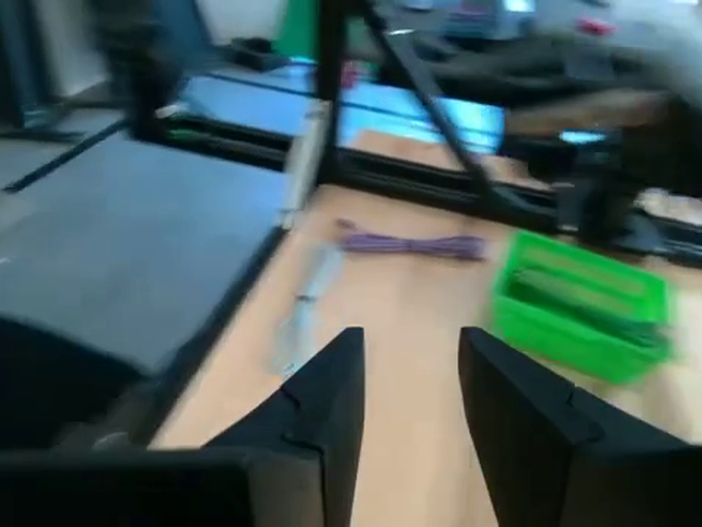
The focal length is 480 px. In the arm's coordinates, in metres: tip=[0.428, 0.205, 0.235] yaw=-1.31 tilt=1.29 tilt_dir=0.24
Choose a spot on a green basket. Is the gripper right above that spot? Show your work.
Green basket: at (587, 338)
Where the gripper would land: below the image
Gap right in the image ~ 0.183 m
Gap up in the image ~ 0.204 m
Image right, in the arm's axes = (cos(yaw), sin(yaw)) = (cos(-1.31), sin(-1.31)) = (0.258, -0.966)
Image up, in the arm's axes = (-sin(yaw), cos(yaw)) = (0.966, 0.258)
Move = gap right * image right + gap up * image up = 0.183 * (0.258, -0.966) + 0.204 * (0.966, 0.258) = (0.244, -0.124) m
Goal = tip + move = (0.428, 0.205) + (0.244, -0.124) = (0.672, 0.081) m
Distance to move = sqrt(0.244**2 + (-0.124)**2) = 0.274 m
Lined up (within 0.02 m)? 0.274 >= 0.02, so no
